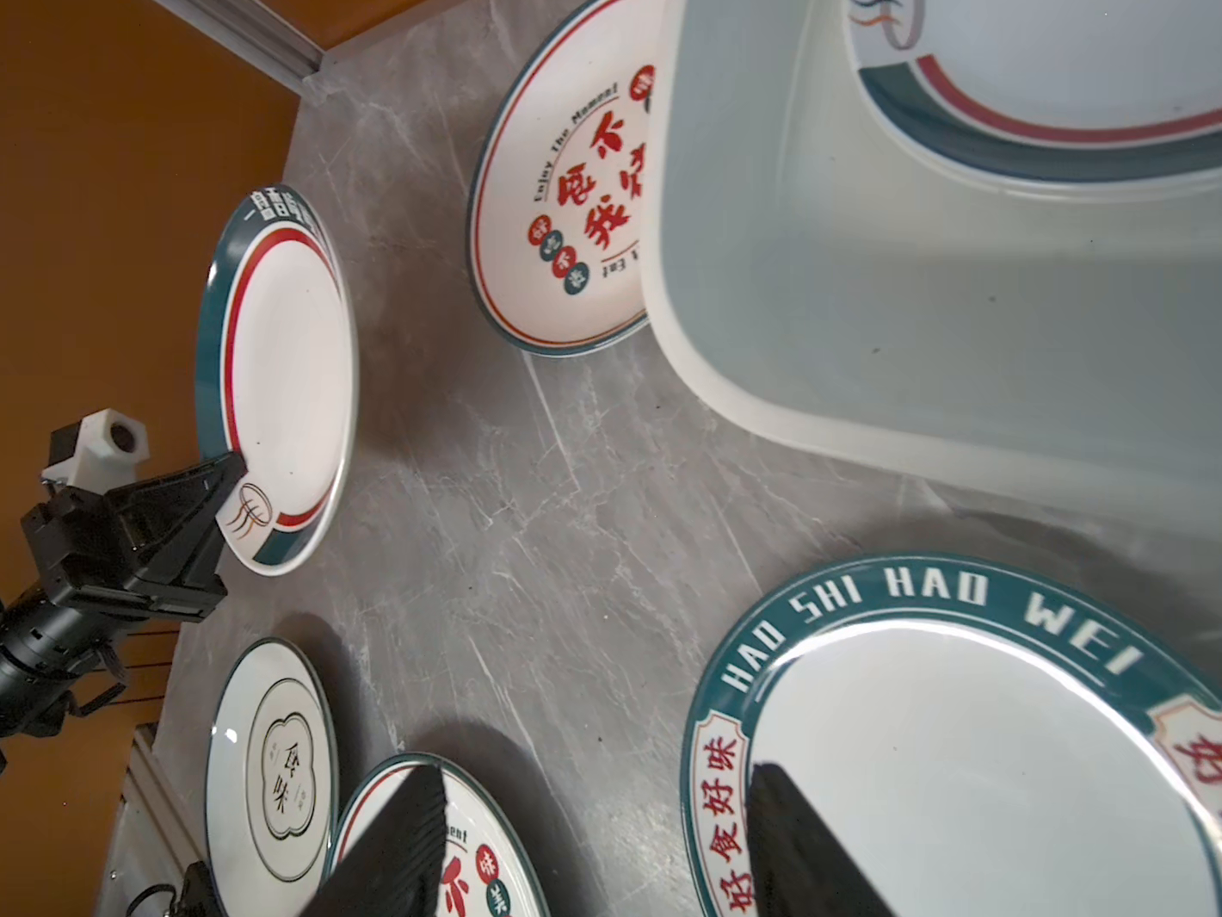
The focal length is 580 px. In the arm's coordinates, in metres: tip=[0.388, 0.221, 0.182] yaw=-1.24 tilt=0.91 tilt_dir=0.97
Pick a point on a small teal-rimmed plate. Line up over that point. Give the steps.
Small teal-rimmed plate: at (277, 362)
Where the gripper would land: (843, 682)
Gap right in the picture ≈ -0.293 m
Gap up in the picture ≈ 0.165 m
Picture right, in the arm's axes = (cos(yaw), sin(yaw)) = (cos(-1.24), sin(-1.24)) = (0.325, -0.946)
Picture up, in the arm's axes = (-sin(yaw), cos(yaw)) = (0.946, 0.325)
Move = gap right × picture right + gap up × picture up = -0.293 × (0.325, -0.946) + 0.165 × (0.946, 0.325) = (0.061, 0.331) m
Goal = tip + move = (0.388, 0.221) + (0.061, 0.331) = (0.449, 0.552) m
Length of the move = √(0.061² + 0.331²) = 0.337 m
Lined up to begin with (within 0.02 m)? 0.337 ≥ 0.02, so no
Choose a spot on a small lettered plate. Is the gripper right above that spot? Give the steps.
Small lettered plate: at (558, 196)
Where the gripper would land: (843, 682)
Gap right in the picture ≈ -0.140 m
Gap up in the picture ≈ 0.254 m
Picture right, in the arm's axes = (cos(yaw), sin(yaw)) = (cos(-1.24), sin(-1.24)) = (0.325, -0.946)
Picture up, in the arm's axes = (-sin(yaw), cos(yaw)) = (0.946, 0.325)
Move = gap right × picture right + gap up × picture up = -0.140 × (0.325, -0.946) + 0.254 × (0.946, 0.325) = (0.195, 0.215) m
Goal = tip + move = (0.388, 0.221) + (0.195, 0.215) = (0.583, 0.436) m
Length of the move = √(0.195² + 0.215²) = 0.290 m
Lined up (within 0.02 m)? 0.290 ≥ 0.02, so no
